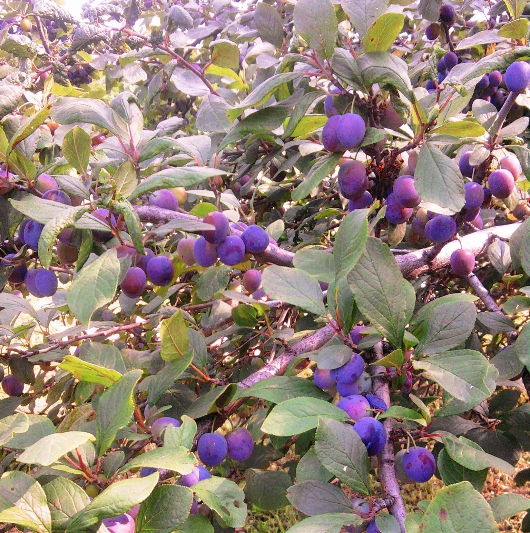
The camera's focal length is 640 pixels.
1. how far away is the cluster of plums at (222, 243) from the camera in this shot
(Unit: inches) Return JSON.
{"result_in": 18.2}
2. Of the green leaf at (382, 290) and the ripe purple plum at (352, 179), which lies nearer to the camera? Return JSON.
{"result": "green leaf"}
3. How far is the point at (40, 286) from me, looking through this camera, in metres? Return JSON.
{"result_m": 0.487}
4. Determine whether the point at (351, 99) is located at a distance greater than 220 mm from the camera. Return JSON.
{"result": true}
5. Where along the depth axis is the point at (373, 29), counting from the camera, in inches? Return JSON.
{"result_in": 16.6}
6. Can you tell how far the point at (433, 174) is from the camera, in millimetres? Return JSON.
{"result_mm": 423}
